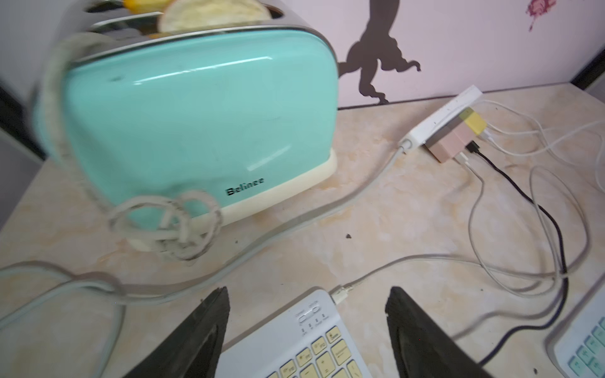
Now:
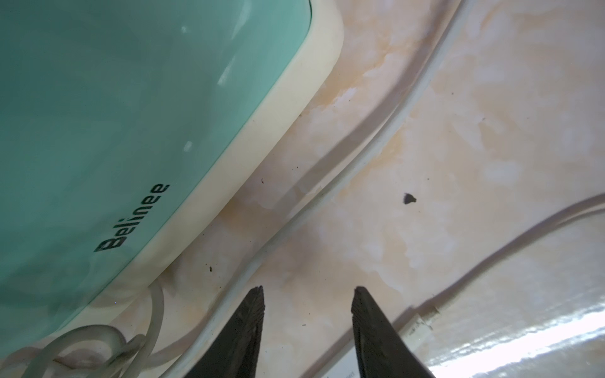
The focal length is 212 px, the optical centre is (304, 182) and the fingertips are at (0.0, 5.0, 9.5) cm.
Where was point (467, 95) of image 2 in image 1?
[376, 206]
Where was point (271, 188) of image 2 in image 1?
[287, 213]
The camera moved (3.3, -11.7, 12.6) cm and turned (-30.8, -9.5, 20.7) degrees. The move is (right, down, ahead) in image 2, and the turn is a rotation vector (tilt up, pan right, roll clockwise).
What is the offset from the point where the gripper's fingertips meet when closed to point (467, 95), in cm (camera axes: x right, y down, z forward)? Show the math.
In image 1: (376, 206)
Lens distortion: small
Corrected for the turn = (376, 206) rotated by (30.8, 9.5, -20.7) degrees = (412, 43)
Parallax in x = 412 - 467 = -55 px
Pixels from centre = 412 - 304 = 108 px
Depth = (focal length * move right - pixels from centre * move ahead) / parallax = (212 * 3.3 - 108 * 12.6) / (-55) = (699.6 - 1360.8) / (-55) = -661.2 / (-55) = 12.0 cm
Right of the camera ~ 9.3 cm
Down from the camera ~ -4.6 cm
From the fingertips = (right, down, depth) - fingertips = (9.3, -4.6, 12.0) - (0.0, 5.0, 9.5) = (9.3, -9.6, 2.5) cm
Between the fingers? no
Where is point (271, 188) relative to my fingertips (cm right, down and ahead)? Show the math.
In image 1: (287, 213)
Lens distortion: small
Corrected for the turn = (287, 213) rotated by (30.8, 9.5, -20.7) degrees = (313, 94)
Parallax in y = 94 - 188 = -94 px
Pixels from centre = 94 - 182 = -88 px
Depth = (focal length * move down - pixels from centre * move ahead) / parallax = (212 * (-11.7) - (-88) * 12.6) / (-94) = (-2480.4 - (-1108.8)) / (-94) = -1371.6 / (-94) = 14.6 cm
Right of the camera = (x - centre x) * depth / focal length = (271 - 304) * 14.6 / 212 = -2.3 cm
Down from the camera = (y - centre y) * depth / focal length = (188 - 182) * 14.6 / 212 = 0.4 cm
From the fingertips = (right, down, depth) - fingertips = (-2.3, 0.4, 14.6) - (0.0, 5.0, 9.5) = (-2.3, -4.6, 5.1) cm
Between the fingers? no
